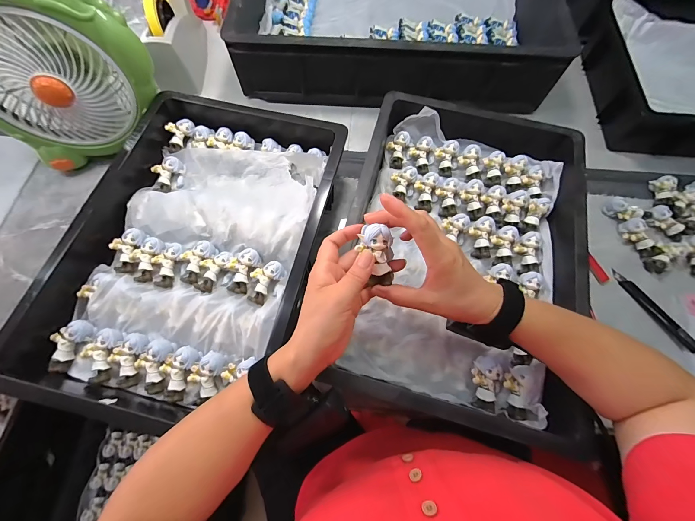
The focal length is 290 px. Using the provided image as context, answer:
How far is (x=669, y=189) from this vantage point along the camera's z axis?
45.9cm

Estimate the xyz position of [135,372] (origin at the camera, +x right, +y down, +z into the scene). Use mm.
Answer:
(-264, 139, 366)

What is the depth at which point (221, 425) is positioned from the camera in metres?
0.246

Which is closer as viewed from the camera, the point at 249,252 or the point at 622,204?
the point at 249,252

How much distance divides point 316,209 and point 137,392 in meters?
0.322

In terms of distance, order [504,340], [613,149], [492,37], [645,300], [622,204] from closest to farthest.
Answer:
[504,340]
[645,300]
[622,204]
[613,149]
[492,37]

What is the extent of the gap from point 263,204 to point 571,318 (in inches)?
15.68

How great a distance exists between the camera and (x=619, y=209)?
0.466m

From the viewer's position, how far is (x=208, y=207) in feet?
1.386

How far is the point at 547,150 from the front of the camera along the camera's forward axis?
1.516ft

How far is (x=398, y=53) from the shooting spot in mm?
489

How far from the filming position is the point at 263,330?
37.1 centimetres

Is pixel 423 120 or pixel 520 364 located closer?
pixel 520 364

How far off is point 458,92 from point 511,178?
0.198 metres

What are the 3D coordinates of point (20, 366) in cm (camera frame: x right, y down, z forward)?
(-38.8, 12.5, 34.9)

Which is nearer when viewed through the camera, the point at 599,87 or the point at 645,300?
the point at 645,300

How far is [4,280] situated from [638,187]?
1019 millimetres

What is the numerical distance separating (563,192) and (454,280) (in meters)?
0.301

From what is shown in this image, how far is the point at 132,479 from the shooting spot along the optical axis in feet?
0.816

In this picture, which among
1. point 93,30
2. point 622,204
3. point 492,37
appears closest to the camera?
point 93,30

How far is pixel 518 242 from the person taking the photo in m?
0.429

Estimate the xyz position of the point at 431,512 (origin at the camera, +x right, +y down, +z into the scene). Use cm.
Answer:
(6.6, 19.7, 23.0)

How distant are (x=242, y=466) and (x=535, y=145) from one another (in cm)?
58.4
